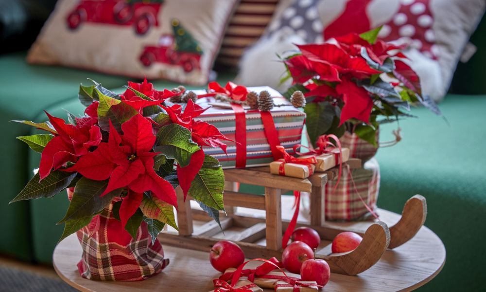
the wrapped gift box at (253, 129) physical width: 22 centimetres
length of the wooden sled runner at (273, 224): 44 centimetres
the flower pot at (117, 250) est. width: 16 centimetres
